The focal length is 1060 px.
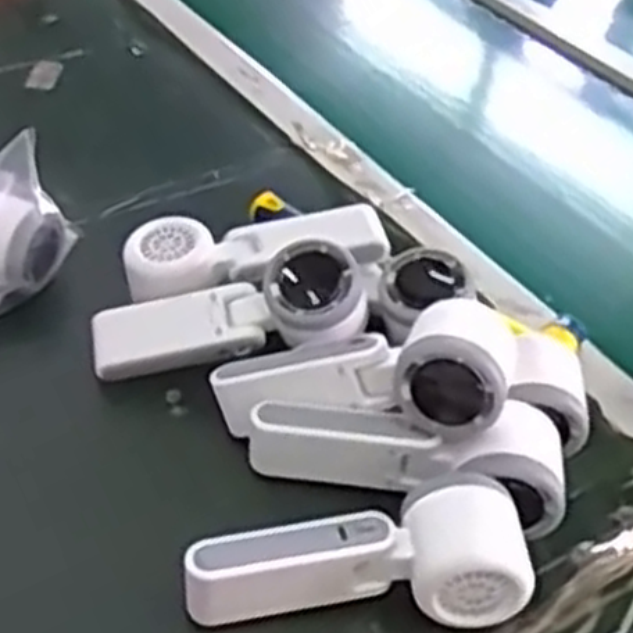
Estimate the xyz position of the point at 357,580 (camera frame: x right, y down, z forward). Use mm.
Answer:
(19, 128, 551)

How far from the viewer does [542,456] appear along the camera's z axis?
0.592m

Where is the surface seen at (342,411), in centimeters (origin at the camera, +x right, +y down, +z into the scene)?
(1.3, 5.1, 60.5)

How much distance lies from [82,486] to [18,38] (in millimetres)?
479

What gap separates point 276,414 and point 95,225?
0.251 metres

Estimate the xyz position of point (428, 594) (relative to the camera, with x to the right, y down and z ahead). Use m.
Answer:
(0.052, 0.131, 0.540)

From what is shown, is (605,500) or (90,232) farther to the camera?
(90,232)

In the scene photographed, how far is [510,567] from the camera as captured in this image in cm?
53.8

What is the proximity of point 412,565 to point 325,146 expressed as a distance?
1.382 feet

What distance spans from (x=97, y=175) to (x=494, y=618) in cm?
45.5

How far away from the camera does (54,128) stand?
0.871 m

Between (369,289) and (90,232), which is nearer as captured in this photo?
(369,289)

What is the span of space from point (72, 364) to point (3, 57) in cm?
38.3

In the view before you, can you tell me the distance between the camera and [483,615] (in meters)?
0.550

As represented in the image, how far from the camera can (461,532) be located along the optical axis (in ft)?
1.777

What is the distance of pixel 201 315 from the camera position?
653 mm

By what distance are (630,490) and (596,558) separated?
62 mm

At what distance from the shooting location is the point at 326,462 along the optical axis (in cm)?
61.4

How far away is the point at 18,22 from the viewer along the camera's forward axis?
97.4cm

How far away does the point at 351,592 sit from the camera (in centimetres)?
55.5
